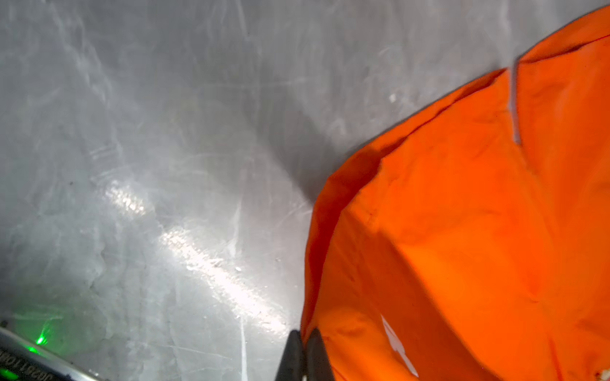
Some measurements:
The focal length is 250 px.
the surface at (292, 313) depth: 21.2 cm
the surface at (110, 357) z-depth: 17.7 cm
the surface at (541, 34) depth from viewpoint: 23.0 cm
distance the surface at (541, 34) to the surface at (503, 317): 26.1 cm
nearer of the surface at (231, 108) and the surface at (503, 317): the surface at (231, 108)
